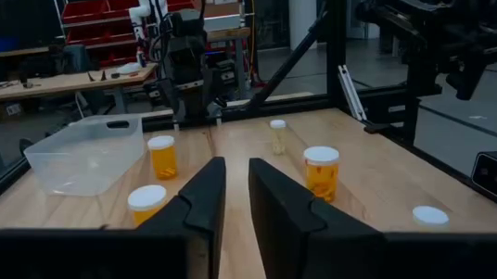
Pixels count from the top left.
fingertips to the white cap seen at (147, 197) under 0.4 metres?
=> Yes.
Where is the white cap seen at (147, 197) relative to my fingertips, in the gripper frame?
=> Left 0.088 metres, down 0.145 metres, forward 0.200 metres.
